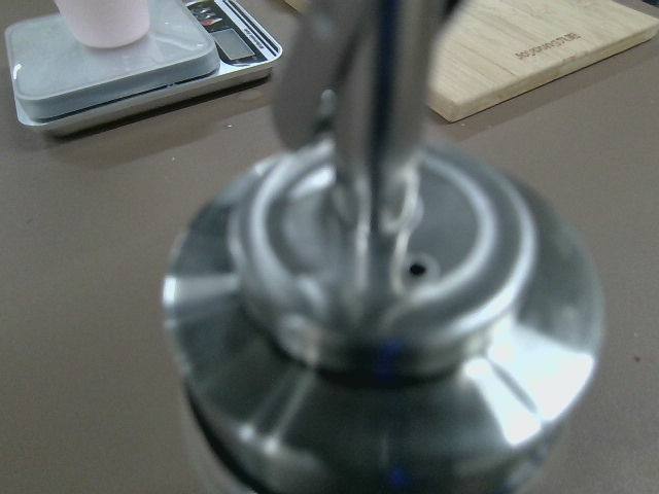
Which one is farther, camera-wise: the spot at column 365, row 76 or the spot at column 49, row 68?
The spot at column 49, row 68.
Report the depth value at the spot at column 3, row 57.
17.1 inches.
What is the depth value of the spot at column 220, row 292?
5.3 inches.
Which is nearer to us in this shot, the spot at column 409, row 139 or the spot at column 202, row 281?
The spot at column 409, row 139.
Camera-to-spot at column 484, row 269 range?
4.9 inches.
